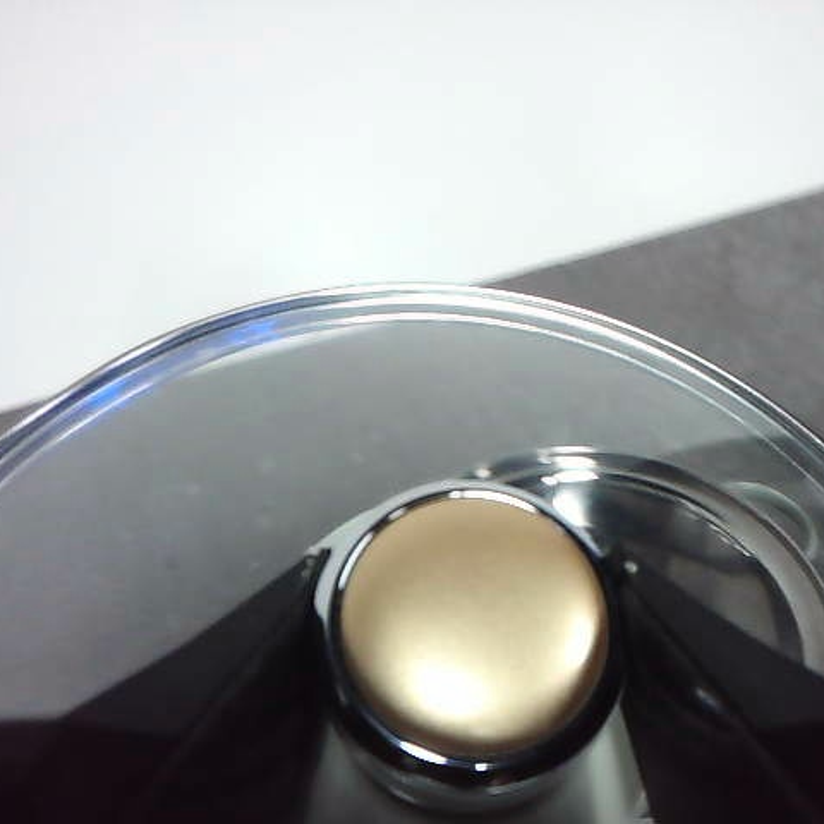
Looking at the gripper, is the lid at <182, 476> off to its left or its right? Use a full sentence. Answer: To bring the tool in line with the lid at <182, 476>, nudge it left.
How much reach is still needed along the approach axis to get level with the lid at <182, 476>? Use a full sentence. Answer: The axial distance from the jaws to the lid at <182, 476> is 0.059 m.
